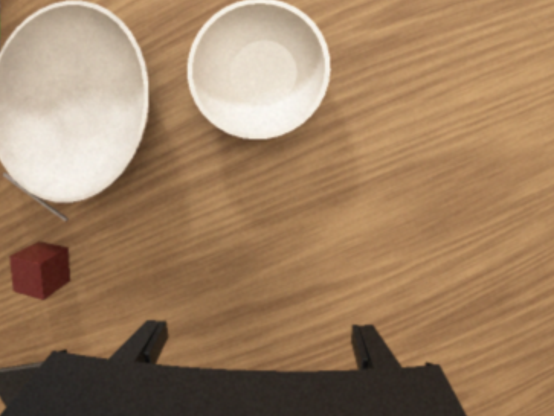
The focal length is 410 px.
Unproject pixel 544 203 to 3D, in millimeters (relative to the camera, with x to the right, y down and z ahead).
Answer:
(214, -2, 282)

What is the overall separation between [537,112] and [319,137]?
0.174 metres

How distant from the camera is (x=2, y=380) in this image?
35.9 centimetres

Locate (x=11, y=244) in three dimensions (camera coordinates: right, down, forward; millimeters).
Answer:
(-248, 36, 329)

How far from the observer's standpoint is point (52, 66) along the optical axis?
284 millimetres

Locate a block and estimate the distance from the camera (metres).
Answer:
(40, 270), 0.281 metres

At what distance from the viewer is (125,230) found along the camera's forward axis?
0.315 metres

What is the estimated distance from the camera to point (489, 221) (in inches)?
11.39

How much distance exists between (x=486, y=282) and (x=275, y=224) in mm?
177

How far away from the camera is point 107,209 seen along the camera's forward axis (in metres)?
0.312

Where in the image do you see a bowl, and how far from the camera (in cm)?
(258, 69), 27.6 cm

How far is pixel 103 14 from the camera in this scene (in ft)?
0.796

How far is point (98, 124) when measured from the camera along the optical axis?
294 mm

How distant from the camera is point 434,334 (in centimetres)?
31.3
